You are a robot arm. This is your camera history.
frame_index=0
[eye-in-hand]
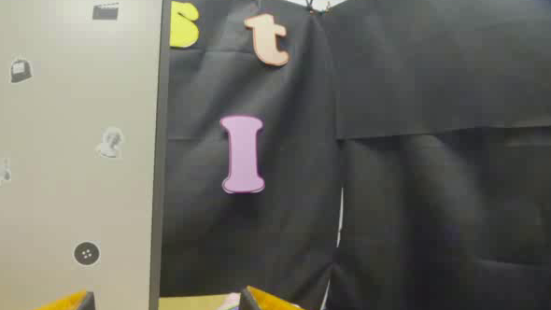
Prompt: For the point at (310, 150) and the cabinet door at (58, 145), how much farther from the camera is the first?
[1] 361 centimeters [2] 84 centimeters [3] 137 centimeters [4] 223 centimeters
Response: 2

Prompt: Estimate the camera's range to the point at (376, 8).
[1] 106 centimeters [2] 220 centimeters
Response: 1

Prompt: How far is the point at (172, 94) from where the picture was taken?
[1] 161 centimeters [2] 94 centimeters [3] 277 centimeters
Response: 2

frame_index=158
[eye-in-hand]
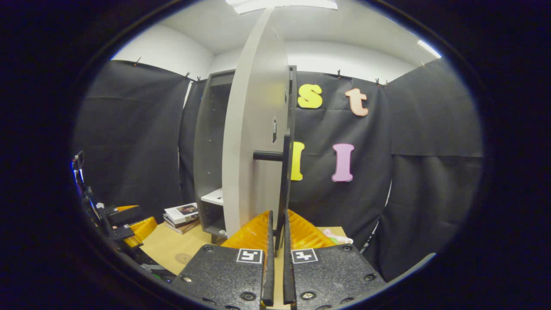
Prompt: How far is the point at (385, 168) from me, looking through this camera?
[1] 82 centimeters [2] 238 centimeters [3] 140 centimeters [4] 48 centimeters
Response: 1

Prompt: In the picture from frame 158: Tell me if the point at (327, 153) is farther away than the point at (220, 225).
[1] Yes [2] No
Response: 1

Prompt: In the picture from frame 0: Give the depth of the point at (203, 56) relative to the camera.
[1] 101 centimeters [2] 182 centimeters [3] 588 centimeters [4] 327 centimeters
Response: 1

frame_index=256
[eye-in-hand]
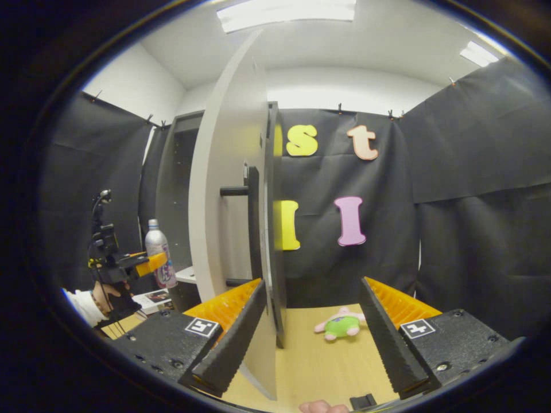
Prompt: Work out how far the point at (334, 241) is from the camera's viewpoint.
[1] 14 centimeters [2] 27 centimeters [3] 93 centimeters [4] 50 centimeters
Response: 3

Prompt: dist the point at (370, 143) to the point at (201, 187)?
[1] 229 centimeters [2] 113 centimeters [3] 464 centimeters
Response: 2

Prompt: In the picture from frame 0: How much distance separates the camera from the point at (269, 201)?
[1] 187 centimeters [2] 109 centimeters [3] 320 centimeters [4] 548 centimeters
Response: 2

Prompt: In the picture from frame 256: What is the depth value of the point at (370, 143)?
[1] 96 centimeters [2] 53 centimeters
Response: 1

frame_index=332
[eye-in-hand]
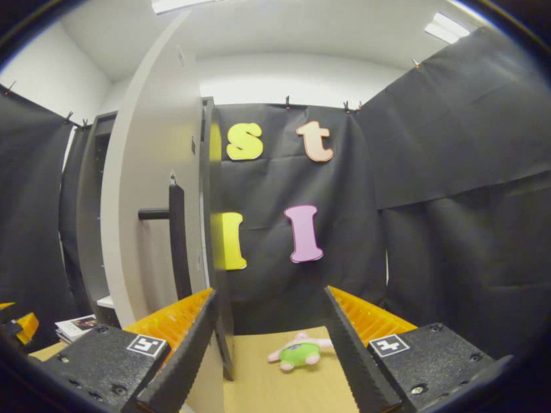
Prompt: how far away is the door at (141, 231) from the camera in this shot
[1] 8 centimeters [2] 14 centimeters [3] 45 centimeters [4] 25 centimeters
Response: 2

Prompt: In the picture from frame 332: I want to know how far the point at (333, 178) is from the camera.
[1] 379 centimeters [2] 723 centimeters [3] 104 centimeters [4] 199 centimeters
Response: 3

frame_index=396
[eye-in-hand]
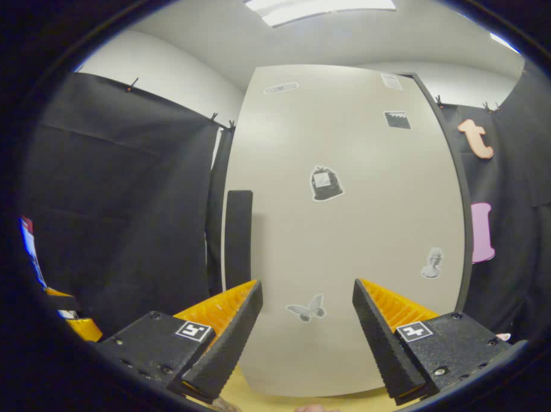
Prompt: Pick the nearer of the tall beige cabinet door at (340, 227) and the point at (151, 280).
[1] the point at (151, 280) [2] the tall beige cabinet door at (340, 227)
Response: 2

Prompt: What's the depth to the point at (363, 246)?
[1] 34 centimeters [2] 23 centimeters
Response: 2

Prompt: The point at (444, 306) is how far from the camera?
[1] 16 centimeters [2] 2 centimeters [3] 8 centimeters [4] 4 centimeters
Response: 1

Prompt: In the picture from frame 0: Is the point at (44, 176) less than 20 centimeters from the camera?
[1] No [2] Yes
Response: 1

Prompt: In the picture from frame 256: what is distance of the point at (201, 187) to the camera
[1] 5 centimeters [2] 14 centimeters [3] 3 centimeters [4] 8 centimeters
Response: 2

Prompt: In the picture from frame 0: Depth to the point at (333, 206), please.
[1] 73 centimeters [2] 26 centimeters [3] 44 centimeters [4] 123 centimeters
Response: 4

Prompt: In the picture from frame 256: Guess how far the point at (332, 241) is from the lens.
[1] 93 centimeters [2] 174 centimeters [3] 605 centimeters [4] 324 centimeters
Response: 1

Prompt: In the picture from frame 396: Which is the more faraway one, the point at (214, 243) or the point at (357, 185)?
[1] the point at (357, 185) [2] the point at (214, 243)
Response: 2

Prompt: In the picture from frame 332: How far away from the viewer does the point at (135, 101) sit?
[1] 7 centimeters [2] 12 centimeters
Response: 2

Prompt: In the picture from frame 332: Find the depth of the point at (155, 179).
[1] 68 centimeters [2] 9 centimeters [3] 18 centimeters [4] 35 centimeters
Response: 3

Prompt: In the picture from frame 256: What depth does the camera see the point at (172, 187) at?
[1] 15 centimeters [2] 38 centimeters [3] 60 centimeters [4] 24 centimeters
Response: 3

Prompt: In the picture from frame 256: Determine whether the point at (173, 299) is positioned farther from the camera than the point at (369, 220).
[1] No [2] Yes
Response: 1

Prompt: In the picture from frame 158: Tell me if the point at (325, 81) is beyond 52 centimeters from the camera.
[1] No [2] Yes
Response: 2

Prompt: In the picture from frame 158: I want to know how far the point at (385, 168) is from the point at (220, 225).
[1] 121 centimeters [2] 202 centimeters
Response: 1

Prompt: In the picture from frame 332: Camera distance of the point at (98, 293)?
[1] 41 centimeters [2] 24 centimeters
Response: 1

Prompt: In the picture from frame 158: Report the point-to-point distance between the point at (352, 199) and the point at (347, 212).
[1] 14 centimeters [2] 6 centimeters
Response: 1

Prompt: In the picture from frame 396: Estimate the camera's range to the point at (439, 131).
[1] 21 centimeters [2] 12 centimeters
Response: 1

